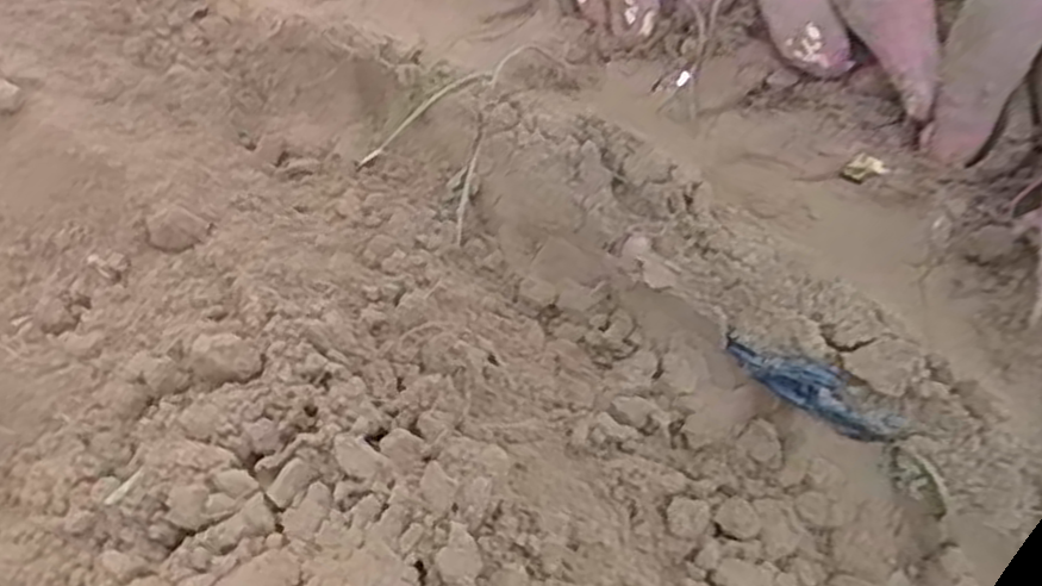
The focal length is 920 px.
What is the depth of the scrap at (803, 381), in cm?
84.9
